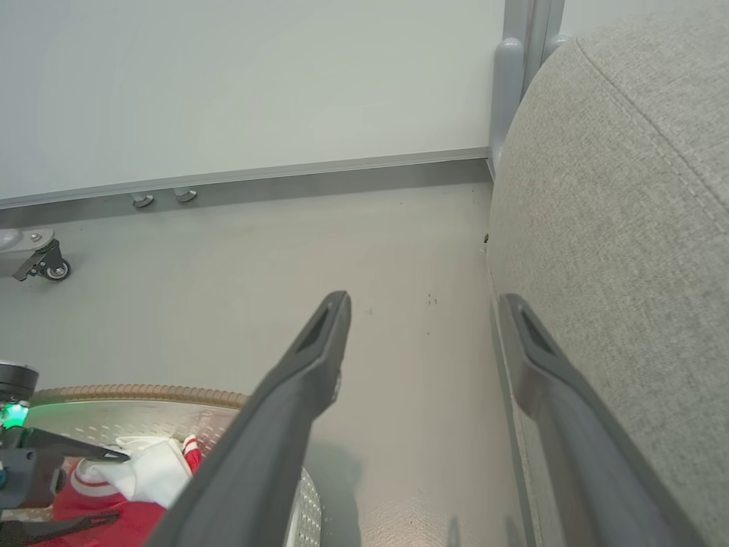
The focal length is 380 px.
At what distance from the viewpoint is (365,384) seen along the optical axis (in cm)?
43.0

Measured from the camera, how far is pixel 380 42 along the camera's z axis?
483 millimetres

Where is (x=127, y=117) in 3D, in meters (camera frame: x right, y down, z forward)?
(-0.348, -0.231, 0.584)

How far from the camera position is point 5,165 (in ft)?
2.16

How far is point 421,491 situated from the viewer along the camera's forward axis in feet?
1.14

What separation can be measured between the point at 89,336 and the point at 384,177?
516 millimetres

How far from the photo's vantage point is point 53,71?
539mm

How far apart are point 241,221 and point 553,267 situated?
0.59 meters

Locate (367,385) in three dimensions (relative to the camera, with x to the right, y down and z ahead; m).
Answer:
(0.004, 0.128, 0.430)

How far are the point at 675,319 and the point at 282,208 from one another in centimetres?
63.6

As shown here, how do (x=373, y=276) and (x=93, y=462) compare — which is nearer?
(x=93, y=462)

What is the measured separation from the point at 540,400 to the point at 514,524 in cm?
32.0

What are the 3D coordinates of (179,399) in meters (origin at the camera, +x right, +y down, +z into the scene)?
(-0.138, 0.095, 0.296)

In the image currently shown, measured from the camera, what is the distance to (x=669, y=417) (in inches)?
4.00

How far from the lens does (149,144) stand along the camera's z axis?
61.8cm

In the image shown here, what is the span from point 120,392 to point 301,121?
0.43 meters

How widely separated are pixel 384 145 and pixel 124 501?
0.52 metres

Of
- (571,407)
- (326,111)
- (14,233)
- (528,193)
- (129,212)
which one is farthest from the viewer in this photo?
(129,212)

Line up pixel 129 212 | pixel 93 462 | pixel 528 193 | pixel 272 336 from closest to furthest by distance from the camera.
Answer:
pixel 528 193
pixel 93 462
pixel 272 336
pixel 129 212

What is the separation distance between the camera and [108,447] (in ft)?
1.10

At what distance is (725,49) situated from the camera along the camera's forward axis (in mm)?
142

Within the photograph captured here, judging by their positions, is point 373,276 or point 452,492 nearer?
point 452,492

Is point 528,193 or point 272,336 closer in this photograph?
point 528,193
